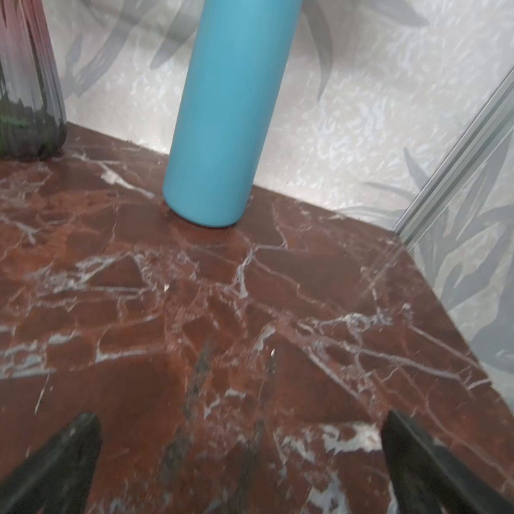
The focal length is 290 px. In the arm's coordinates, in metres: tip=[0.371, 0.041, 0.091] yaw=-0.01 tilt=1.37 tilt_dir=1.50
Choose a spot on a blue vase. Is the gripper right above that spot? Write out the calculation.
Blue vase: at (247, 29)
Where the gripper would land: (187, 506)
Offset right in the image ≈ -0.013 m (measured parallel to the ground, though from here the point appears right of the landing spot)
Offset up in the image ≈ 0.234 m
Image right, in the arm's axes = (cos(yaw), sin(yaw)) = (cos(-0.01), sin(-0.01)) = (1.000, -0.010)
Image up, in the arm's axes = (-sin(yaw), cos(yaw)) = (0.010, 1.000)
Move = offset right × image right + offset up × image up = -0.013 × (1.000, -0.010) + 0.234 × (0.010, 1.000) = (-0.011, 0.234) m
Goal = tip + move = (0.371, 0.041) + (-0.011, 0.234) = (0.360, 0.275) m
Length of the move = √((-0.011)² + 0.234²) = 0.234 m
Lined up (within 0.02 m)? 0.234 ≥ 0.02, so no
